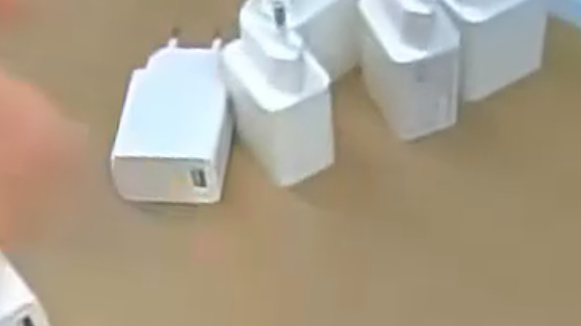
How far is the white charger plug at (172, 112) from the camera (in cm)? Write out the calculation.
Edges: (174, 38), (173, 204)
Actual span ≈ 6.4 cm
Span in pixels = √((174 - 173)² + (204 - 38)²) = 166 px
Focal length ≈ 1160 px
Depth = focal length × actual span / span in pixels = 1160 × 6.4 / 166 = 44.7 cm
